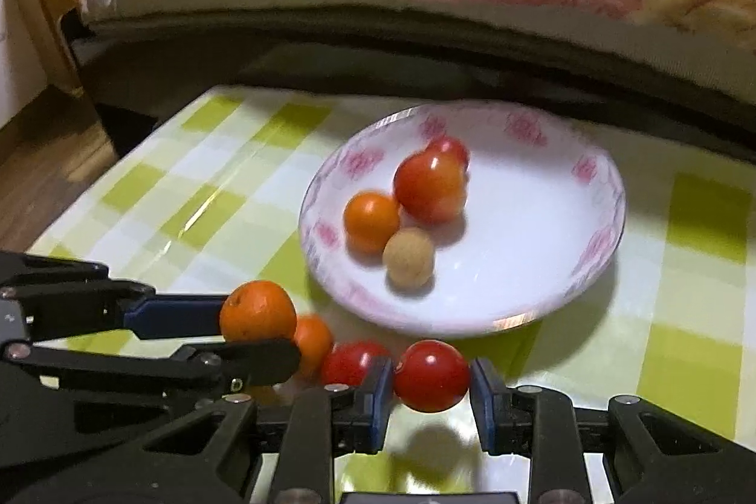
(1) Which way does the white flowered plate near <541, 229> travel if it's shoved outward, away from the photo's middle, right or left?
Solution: Right
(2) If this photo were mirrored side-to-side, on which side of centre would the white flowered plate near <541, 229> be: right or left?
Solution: Left
